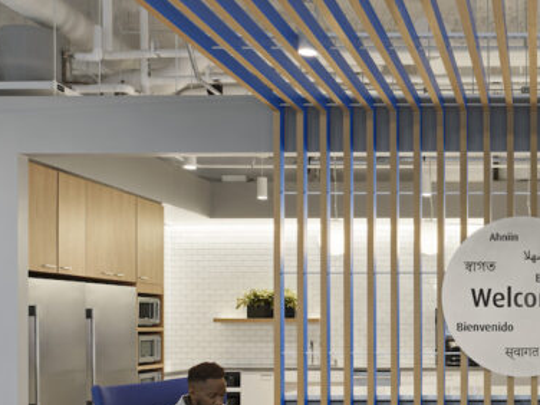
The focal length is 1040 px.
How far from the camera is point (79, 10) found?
897cm

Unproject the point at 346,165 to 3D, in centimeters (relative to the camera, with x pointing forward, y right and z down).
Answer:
(745, 55, -26)

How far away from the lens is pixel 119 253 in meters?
9.49

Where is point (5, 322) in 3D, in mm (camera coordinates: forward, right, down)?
(7642, -1905, 870)

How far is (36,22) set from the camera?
8358mm

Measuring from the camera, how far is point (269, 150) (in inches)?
298

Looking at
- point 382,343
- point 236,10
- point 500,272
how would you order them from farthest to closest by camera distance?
1. point 382,343
2. point 500,272
3. point 236,10

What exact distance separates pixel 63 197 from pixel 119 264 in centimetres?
127

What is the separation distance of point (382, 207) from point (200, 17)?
23.8 ft

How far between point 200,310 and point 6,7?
198 inches

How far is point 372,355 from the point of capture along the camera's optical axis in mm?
7289

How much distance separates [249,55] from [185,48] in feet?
8.18

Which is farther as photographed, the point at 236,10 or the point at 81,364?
the point at 81,364

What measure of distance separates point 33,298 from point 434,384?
10.7ft

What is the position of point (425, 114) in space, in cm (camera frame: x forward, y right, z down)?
(749, 112, -64)

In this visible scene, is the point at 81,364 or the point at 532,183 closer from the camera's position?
the point at 532,183

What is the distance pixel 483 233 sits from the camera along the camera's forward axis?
7276 millimetres

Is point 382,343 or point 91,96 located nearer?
point 91,96

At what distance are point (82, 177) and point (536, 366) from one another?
400 centimetres

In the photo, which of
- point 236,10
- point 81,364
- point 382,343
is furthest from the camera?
point 382,343

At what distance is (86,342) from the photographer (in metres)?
8.72

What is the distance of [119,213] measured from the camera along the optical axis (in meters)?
9.50

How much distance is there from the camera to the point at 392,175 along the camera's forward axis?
23.6 ft
